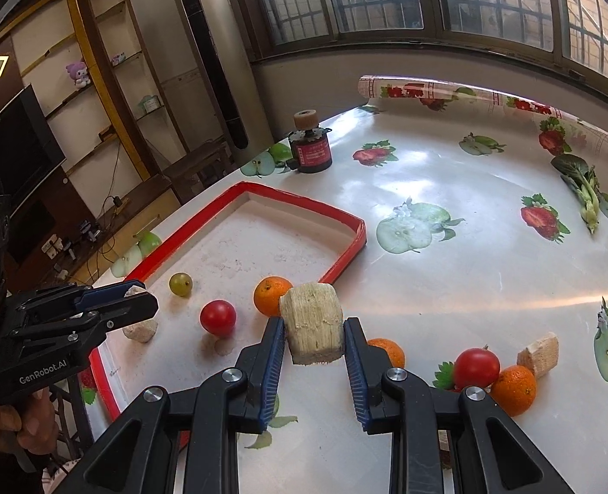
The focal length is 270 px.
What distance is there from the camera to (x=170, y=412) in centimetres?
6.3

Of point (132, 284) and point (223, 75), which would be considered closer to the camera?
point (132, 284)

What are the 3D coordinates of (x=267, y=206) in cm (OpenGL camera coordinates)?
(-4.9, 5.4, -35.4)

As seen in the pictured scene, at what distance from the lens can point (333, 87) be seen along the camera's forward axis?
4.830ft

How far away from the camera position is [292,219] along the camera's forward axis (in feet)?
1.05

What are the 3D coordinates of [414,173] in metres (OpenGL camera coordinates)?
(0.152, 0.103, -0.338)

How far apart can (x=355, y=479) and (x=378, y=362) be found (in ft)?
0.39

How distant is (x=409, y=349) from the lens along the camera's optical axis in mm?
183

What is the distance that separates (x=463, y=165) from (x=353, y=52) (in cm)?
131.5

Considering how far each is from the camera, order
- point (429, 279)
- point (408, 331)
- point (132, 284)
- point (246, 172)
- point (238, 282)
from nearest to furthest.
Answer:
point (132, 284)
point (408, 331)
point (429, 279)
point (238, 282)
point (246, 172)

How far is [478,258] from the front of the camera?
22.0cm

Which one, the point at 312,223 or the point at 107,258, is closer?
the point at 312,223

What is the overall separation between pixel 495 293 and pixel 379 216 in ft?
0.50

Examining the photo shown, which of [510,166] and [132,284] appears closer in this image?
[132,284]

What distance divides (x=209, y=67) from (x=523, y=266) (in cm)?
199.8

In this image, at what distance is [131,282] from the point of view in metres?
0.17

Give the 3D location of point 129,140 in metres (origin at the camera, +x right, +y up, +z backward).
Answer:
(-1.299, 0.797, -1.555)

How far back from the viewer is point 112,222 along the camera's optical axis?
1510 millimetres

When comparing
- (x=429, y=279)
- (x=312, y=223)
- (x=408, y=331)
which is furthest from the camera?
(x=312, y=223)

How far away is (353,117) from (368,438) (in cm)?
55.0

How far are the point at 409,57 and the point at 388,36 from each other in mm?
233

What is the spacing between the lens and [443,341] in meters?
0.18

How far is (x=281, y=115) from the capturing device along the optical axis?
197.4cm
